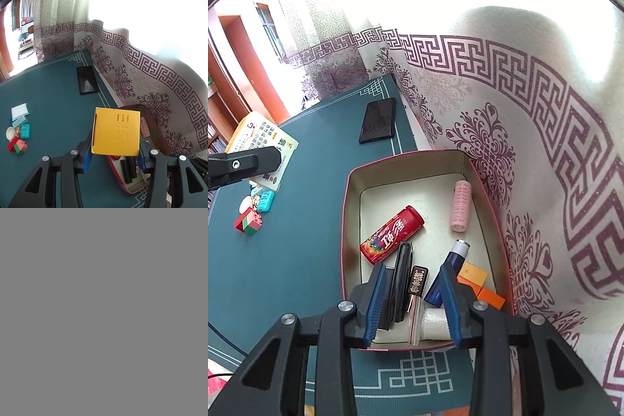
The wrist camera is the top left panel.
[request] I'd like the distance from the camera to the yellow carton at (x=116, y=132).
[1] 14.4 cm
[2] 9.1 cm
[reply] 2
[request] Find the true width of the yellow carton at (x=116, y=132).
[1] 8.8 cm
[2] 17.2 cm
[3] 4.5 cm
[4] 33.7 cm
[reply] 3
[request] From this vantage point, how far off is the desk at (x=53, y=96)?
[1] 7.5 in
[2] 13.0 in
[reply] 2
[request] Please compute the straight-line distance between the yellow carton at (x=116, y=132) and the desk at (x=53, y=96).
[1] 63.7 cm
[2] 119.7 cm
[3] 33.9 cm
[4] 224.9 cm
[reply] 3
